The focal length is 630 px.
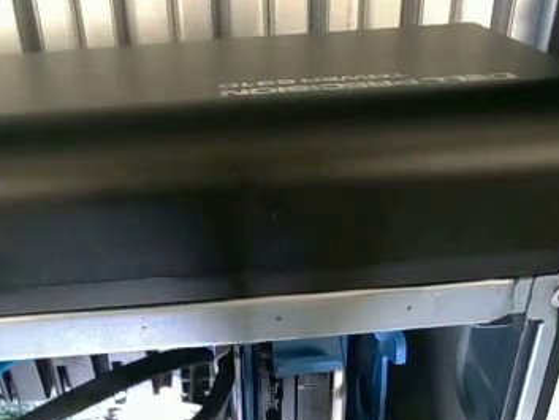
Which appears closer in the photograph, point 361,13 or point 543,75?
point 543,75

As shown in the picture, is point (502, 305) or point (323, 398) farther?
point (323, 398)

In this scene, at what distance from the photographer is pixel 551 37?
29.0 cm

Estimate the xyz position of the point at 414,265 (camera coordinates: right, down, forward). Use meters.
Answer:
(0.027, 0.011, 0.129)

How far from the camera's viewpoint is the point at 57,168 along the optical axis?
4.48 inches

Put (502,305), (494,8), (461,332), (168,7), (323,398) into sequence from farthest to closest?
(494,8) → (168,7) → (461,332) → (323,398) → (502,305)

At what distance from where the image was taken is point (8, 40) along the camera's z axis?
0.26 metres

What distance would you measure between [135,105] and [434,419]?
0.15 meters

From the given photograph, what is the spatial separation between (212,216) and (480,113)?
5.4 centimetres

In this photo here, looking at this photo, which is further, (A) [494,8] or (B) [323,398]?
(A) [494,8]

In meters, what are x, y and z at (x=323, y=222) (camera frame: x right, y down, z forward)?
(0.008, 0.003, 0.122)

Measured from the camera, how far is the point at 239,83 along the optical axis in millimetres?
134

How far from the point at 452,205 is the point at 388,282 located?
2.0 cm

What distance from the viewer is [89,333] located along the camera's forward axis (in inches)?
4.97

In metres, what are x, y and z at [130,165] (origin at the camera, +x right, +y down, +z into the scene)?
(-0.028, -0.008, 0.115)

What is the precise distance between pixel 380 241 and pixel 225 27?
173 millimetres

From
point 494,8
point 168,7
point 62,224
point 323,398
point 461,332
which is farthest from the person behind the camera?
point 494,8

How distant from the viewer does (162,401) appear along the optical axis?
32.3 centimetres

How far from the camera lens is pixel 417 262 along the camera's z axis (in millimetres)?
128

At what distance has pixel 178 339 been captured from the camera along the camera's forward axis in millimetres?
130

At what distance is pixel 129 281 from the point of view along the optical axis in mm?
122

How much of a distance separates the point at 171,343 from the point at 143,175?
3.8cm

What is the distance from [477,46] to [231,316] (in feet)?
0.31
